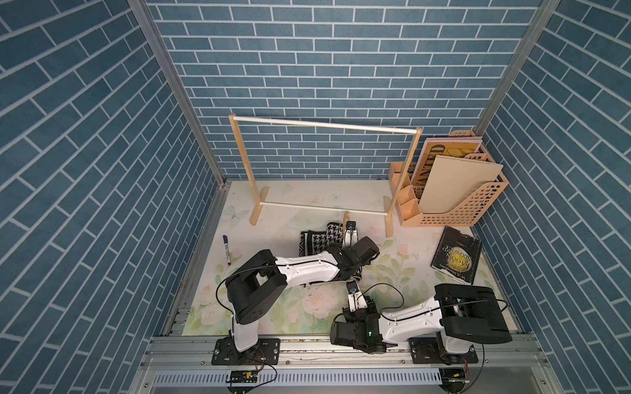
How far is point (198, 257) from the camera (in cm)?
99.4
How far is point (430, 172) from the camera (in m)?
0.931
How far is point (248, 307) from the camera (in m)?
0.460
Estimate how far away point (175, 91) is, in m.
0.887
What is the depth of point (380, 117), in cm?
100.5
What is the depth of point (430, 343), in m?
0.764
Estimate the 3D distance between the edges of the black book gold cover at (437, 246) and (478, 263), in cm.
15.8
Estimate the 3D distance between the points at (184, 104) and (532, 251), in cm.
133.6
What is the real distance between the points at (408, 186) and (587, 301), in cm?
65.0
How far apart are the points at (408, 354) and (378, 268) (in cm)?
29.0
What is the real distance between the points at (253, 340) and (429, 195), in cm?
78.3
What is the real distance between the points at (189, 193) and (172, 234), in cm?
19.1
